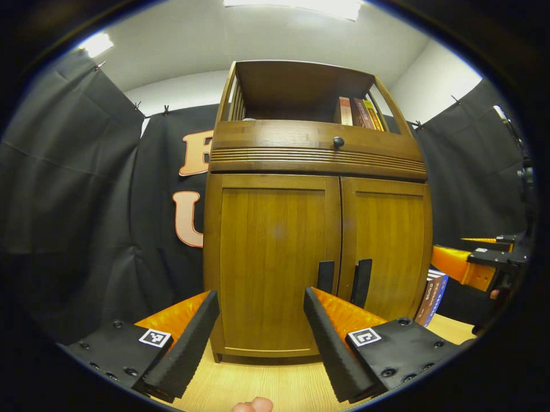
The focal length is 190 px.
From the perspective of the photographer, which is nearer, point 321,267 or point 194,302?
point 194,302

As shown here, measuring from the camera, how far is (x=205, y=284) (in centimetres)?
32.9

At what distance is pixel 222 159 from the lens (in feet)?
1.234

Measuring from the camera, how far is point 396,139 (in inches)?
15.75

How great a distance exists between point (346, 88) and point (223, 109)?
60.1 centimetres

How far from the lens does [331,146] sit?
39.3 centimetres

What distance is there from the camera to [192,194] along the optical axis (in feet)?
2.776

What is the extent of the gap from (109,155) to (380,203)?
1.097 m

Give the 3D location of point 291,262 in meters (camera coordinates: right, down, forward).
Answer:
(0.034, 0.130, 0.351)

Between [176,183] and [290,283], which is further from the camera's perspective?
[176,183]

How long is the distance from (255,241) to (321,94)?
802mm

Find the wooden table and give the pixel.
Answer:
(260,387)

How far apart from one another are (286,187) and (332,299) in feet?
0.919

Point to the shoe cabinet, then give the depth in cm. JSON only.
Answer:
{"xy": [318, 229], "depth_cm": 36.3}

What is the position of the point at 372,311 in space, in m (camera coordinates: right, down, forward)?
(0.239, 0.277, 0.320)

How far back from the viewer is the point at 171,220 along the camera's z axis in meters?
0.854

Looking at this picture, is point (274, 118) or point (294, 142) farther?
point (274, 118)

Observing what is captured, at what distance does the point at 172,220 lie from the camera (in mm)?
854

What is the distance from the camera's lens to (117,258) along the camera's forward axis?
0.603 m
